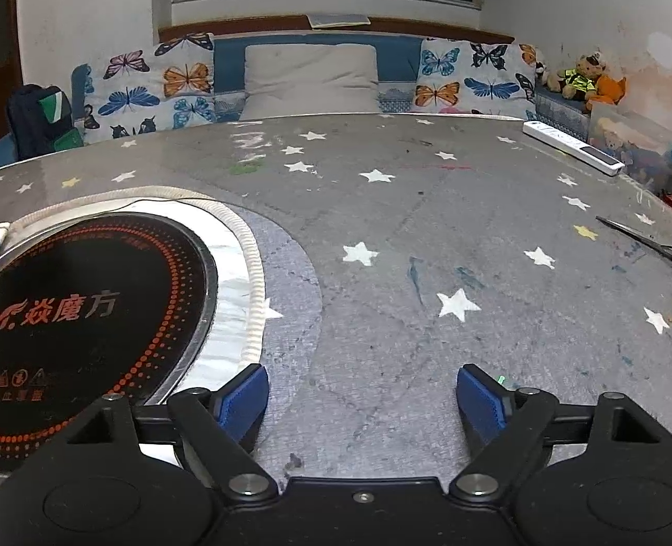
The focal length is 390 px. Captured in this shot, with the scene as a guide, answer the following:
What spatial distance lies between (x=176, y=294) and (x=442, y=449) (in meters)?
0.170

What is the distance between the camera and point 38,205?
0.300 m

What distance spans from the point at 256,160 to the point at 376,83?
1.469 m

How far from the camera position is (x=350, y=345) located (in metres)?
0.185

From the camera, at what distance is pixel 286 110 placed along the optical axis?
1496 mm

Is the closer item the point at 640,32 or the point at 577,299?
the point at 577,299

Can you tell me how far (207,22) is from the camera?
5.500 ft

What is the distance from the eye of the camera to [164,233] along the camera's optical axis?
270 millimetres

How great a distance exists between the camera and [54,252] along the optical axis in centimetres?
25.3

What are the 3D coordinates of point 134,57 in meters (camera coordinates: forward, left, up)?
(1.332, 0.892, 0.930)

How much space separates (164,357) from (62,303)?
102mm

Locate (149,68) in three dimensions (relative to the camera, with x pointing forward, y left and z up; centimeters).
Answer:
(136.1, 81.4, 87.0)

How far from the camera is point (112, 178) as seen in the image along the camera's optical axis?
1.126 ft

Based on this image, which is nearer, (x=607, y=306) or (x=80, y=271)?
(x=607, y=306)

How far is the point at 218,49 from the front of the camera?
4.872 feet

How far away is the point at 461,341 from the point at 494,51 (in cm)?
192.3

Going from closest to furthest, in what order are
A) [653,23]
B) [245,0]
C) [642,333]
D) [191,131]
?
[642,333], [191,131], [653,23], [245,0]

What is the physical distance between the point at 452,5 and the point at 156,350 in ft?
9.392

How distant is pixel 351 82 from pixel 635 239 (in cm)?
152.2

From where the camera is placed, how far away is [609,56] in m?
1.301

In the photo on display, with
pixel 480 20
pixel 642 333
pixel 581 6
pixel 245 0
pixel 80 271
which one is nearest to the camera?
pixel 642 333

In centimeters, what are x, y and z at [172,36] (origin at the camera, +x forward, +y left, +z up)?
(162.2, 87.5, 122.8)

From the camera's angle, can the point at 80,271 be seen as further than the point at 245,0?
No
